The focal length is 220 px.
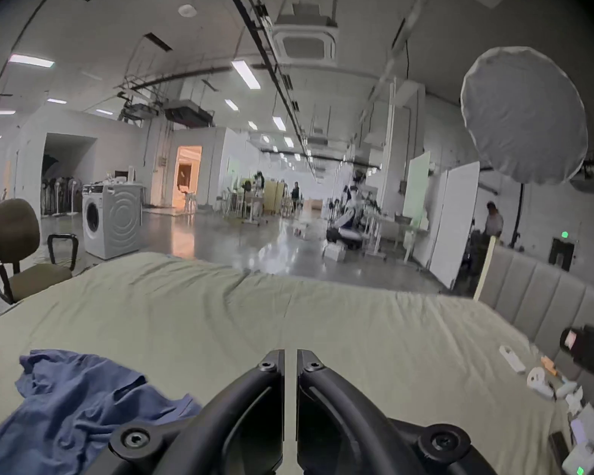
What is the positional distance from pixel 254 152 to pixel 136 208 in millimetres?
5969

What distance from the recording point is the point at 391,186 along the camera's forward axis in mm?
5436

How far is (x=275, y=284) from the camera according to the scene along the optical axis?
0.908m

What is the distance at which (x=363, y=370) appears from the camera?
454 millimetres

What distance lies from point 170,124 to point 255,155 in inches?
134.16

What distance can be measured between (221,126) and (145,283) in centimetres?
755.9

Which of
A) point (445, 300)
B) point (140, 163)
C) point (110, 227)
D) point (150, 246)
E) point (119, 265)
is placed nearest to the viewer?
point (119, 265)

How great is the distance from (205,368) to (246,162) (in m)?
7.837

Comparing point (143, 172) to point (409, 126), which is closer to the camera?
point (409, 126)

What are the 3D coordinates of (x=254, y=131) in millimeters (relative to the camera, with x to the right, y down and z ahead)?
(-1546, -3987, 7373)

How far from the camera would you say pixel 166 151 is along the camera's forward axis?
21.084ft

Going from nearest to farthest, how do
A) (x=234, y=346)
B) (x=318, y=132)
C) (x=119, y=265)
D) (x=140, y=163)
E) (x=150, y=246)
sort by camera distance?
1. (x=234, y=346)
2. (x=119, y=265)
3. (x=150, y=246)
4. (x=140, y=163)
5. (x=318, y=132)

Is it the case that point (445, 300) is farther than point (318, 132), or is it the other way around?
point (318, 132)

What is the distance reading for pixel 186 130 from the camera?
21.252 feet

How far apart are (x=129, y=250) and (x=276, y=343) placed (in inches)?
100.04

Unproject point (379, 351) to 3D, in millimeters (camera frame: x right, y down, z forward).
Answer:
(238, 320, 529)

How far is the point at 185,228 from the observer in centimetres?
412.4

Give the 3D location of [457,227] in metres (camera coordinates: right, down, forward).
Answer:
(2.198, -0.193, 2.455)

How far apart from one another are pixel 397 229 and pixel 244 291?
5167 millimetres

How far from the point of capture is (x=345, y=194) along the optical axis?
427.0 centimetres

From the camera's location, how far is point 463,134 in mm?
5360

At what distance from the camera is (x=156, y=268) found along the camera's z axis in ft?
2.793

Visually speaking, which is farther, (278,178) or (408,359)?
(278,178)
